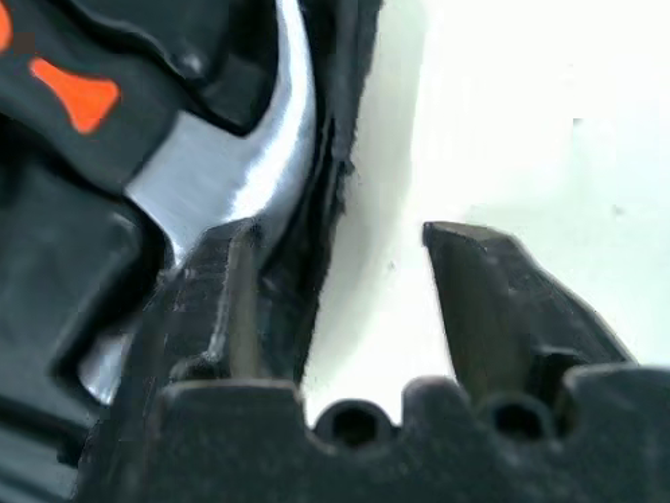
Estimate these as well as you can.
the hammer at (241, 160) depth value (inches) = 5.1
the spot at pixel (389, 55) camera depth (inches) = 5.5
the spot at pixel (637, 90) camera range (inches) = 5.4
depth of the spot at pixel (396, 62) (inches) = 5.5
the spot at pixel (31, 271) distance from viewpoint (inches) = 5.0
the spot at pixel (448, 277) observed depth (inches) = 4.5
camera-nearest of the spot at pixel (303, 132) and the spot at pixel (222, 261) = spot at pixel (222, 261)
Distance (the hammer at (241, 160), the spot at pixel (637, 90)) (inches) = 4.0
